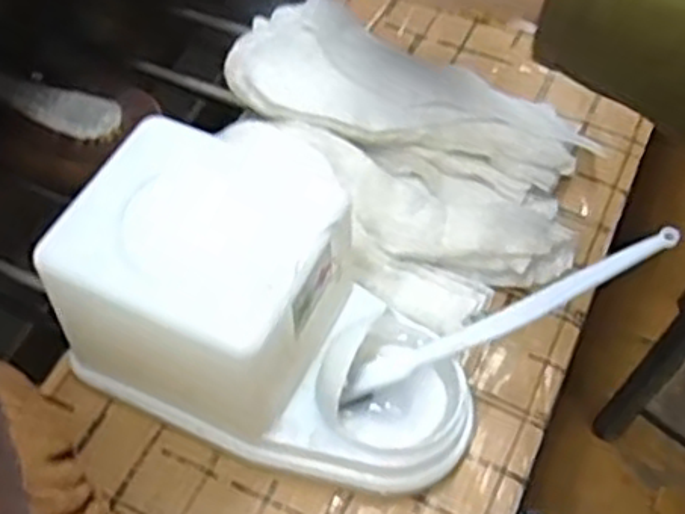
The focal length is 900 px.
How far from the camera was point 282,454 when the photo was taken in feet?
1.354

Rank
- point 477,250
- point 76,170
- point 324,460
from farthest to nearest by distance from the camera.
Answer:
1. point 76,170
2. point 477,250
3. point 324,460

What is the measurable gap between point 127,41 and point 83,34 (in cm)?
3.3

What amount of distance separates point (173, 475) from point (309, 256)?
132 mm

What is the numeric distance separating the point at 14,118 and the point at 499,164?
295 millimetres

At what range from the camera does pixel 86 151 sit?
0.544 m

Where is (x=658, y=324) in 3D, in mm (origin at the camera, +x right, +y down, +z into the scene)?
(480, 102, 1379)

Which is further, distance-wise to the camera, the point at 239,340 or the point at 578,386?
the point at 578,386

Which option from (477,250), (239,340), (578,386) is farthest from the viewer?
(578,386)

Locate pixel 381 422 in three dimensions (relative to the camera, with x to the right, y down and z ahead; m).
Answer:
(0.018, 0.076, 0.415)

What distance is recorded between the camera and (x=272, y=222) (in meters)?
0.385

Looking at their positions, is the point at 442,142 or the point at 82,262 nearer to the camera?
the point at 82,262

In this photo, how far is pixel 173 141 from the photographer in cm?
40.8

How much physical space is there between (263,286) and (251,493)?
0.113 meters

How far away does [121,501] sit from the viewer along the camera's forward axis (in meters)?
0.416

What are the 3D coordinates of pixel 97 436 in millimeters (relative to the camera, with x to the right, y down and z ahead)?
(-119, 87, 434)

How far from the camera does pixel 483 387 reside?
0.457 m

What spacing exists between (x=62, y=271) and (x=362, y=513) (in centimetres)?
17.3

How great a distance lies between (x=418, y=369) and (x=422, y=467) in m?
0.046

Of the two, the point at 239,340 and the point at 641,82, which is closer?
the point at 239,340

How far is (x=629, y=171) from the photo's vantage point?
21.53 inches

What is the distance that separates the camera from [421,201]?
464mm

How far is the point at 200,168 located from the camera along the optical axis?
40.0 cm
